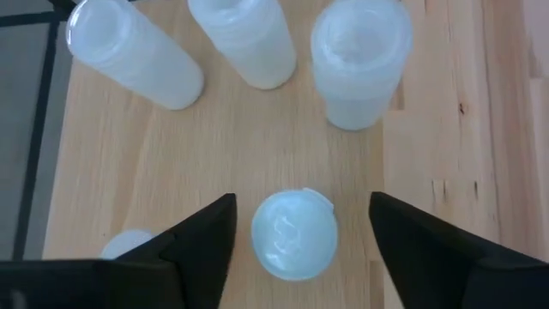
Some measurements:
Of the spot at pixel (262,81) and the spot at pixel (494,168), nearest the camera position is the spot at pixel (262,81).
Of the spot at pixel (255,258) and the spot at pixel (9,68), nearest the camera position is the spot at pixel (255,258).
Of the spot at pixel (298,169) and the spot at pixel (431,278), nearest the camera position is the spot at pixel (431,278).
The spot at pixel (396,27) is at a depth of 85 millimeters.
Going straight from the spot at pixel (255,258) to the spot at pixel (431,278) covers 92 millimeters.
